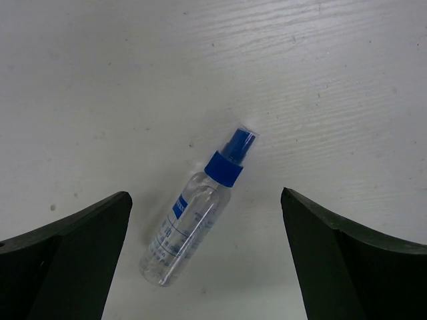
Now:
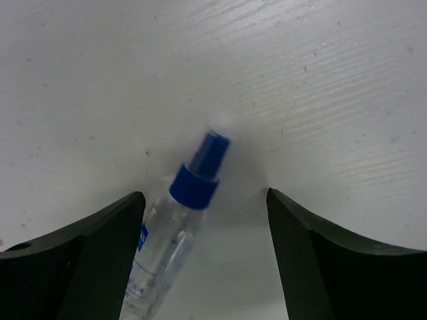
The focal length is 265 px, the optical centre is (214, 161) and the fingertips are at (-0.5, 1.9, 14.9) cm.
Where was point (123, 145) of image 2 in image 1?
[172, 137]
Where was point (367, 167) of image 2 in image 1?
[358, 174]
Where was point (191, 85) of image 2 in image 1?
[233, 97]
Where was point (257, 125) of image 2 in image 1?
[279, 132]
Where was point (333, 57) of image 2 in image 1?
[340, 89]
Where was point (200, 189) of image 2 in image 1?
[229, 170]
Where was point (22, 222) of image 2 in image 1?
[75, 192]
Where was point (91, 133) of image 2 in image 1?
[147, 125]
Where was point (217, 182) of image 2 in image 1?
[242, 167]
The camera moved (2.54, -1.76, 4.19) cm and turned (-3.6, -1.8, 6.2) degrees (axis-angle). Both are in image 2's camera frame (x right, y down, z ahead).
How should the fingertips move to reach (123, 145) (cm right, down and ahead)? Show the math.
In image 1: (172, 137)
Lens distortion: small
Corrected for the turn = (172, 137) rotated by (3.6, 1.8, -6.2) degrees = (177, 125)
Parallax in x = 177 - 123 = 54 px
Pixels from centre = 177 - 214 = -37 px
Depth = (focal length * move right - pixels from centre * move ahead) / parallax = (265 * 2.54 - (-37) * 4.19) / 54 = (673.1 - (-155.03)) / 54 = 828.13 / 54 = 15.3 cm
Right of the camera = (x - centre x) * depth / focal length = (123 - 214) * 15.3 / 265 = -5.3 cm
Down from the camera = (y - centre y) * depth / focal length = (145 - 161) * 15.3 / 265 = -0.9 cm
From the fingertips = (right, down, depth) - fingertips = (-5.3, -0.9, 15.3) - (-0.5, 1.9, 14.9) = (-4.8, -2.8, 0.4) cm
Between the fingers? no
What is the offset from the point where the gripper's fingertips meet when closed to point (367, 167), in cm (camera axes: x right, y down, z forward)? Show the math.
In image 1: (358, 174)
Lens distortion: small
Corrected for the turn = (358, 174) rotated by (3.6, 1.8, -6.2) degrees = (369, 141)
Parallax in y = 141 - 167 = -26 px
Pixels from centre = 141 - 161 = -20 px
Depth = (focal length * move down - pixels from centre * move ahead) / parallax = (265 * (-1.76) - (-20) * 4.19) / (-26) = (-466.4 - (-83.8)) / (-26) = -382.6 / (-26) = 14.7 cm
Right of the camera = (x - centre x) * depth / focal length = (367 - 214) * 14.7 / 265 = 8.5 cm
Down from the camera = (y - centre y) * depth / focal length = (167 - 161) * 14.7 / 265 = 0.3 cm
From the fingertips = (right, down, depth) - fingertips = (8.5, 0.3, 14.7) - (-0.5, 1.9, 14.9) = (9.0, -1.6, -0.2) cm
Between the fingers? no
